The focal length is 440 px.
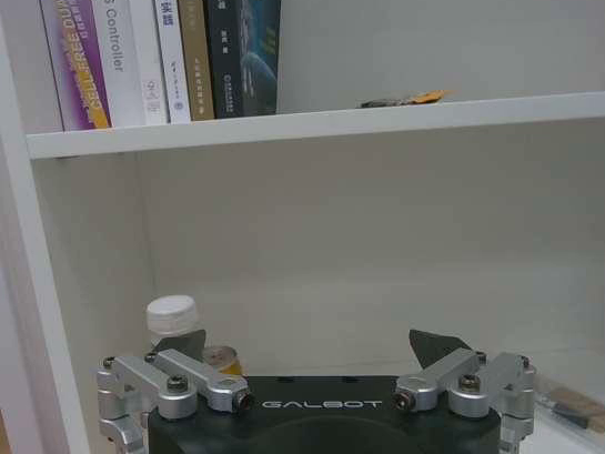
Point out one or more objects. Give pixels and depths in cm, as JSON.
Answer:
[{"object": "white-capped bottle", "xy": [172, 316], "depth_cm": 33.8}, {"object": "small can", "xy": [221, 356], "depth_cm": 49.4}]

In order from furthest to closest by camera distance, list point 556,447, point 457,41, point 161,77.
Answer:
1. point 457,41
2. point 556,447
3. point 161,77

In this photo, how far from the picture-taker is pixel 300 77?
54.7 cm

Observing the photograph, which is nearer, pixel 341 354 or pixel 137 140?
pixel 137 140

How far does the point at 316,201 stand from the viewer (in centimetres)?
57.8

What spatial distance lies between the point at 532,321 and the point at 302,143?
1.336ft

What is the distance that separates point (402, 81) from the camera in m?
0.55

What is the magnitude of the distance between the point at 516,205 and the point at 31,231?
0.56 meters

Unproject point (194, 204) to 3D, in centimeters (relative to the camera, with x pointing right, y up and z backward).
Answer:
(-14.2, 2.9, -57.2)

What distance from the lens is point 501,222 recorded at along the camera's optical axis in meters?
0.59

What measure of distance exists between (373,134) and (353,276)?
190mm

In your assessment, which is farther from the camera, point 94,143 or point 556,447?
point 556,447

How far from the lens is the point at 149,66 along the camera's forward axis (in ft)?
1.18

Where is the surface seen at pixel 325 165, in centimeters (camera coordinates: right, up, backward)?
(2.9, 7.9, -57.0)

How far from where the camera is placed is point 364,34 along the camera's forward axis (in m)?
0.54

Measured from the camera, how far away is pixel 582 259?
607mm

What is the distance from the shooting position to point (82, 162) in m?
0.40

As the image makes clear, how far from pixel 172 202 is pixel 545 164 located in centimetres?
48.9
